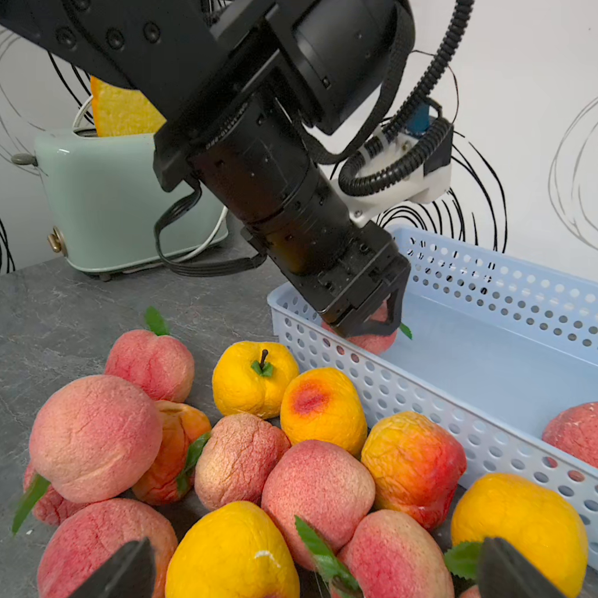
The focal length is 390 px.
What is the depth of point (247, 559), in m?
0.192
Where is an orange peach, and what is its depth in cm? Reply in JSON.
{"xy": [415, 458], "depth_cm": 24.7}
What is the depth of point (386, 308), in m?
0.314
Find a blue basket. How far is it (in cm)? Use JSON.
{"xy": [531, 342], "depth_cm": 45.3}
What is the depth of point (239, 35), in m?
0.169
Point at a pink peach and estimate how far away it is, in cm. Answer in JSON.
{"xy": [97, 425], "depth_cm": 21.1}
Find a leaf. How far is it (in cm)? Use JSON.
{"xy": [333, 572], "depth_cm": 20.4}
